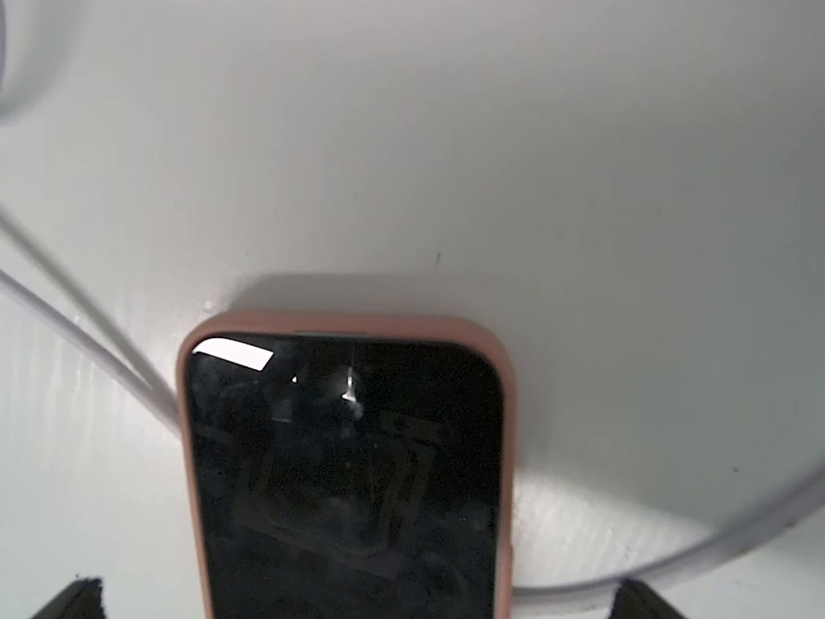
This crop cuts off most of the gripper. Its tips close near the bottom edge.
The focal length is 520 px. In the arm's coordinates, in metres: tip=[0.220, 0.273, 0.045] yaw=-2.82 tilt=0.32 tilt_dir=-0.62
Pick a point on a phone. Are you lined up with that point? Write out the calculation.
Phone: at (347, 422)
Spot straight below the gripper: (378, 530)
Gap right in the picture ≈ -0.007 m
Gap up in the picture ≈ 0.024 m
Picture right, in the arm's axes = (cos(yaw), sin(yaw)) = (cos(-2.82), sin(-2.82)) = (-0.949, -0.316)
Picture up, in the arm's axes = (-sin(yaw), cos(yaw)) = (0.316, -0.949)
Move = gap right · picture right + gap up · picture up = -0.007 · (-0.949, -0.316) + 0.024 · (0.316, -0.949) = (0.014, -0.021) m
Goal = tip + move = (0.220, 0.273) + (0.014, -0.021) = (0.234, 0.252) m
Length of the move = √(0.014² + (-0.021)²) = 0.025 m
Lined up (within 0.02 m)? 0.025 ≥ 0.02, so no
